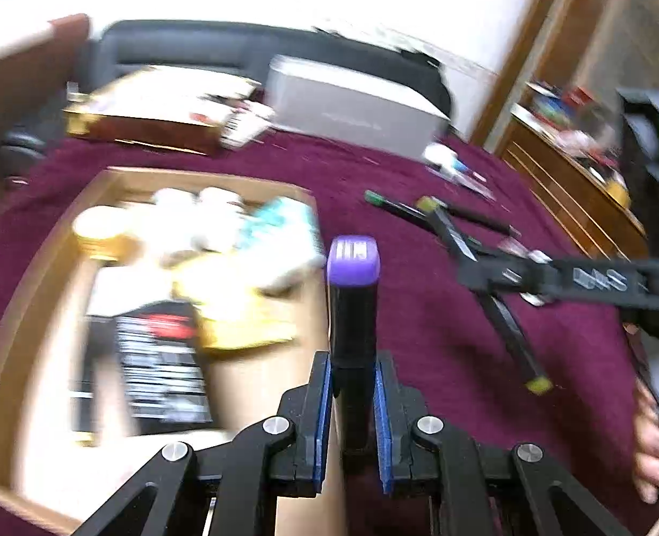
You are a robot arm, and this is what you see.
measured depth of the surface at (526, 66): 124.0 centimetres
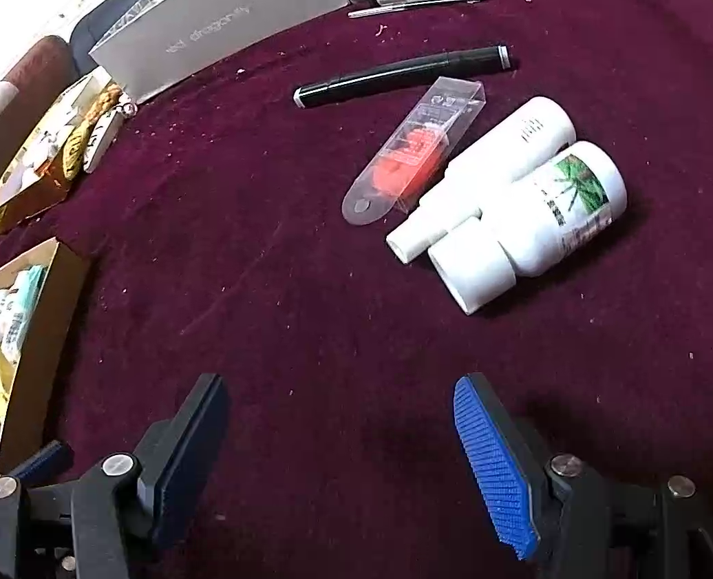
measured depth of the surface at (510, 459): 7.9 centimetres
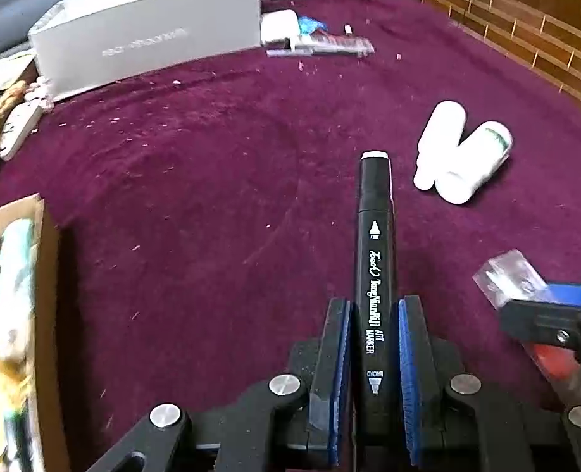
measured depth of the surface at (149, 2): 35.9 centimetres
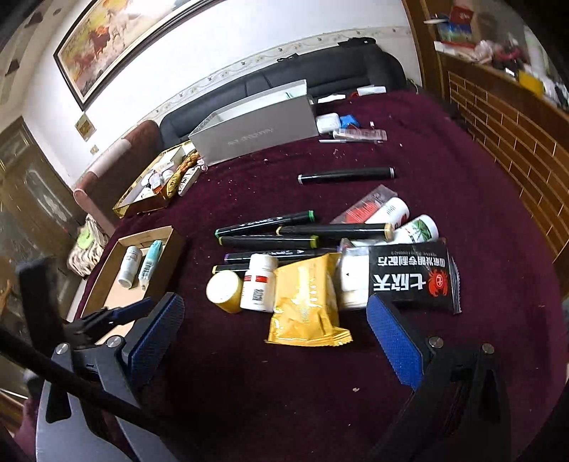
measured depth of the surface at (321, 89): 114.0 centimetres
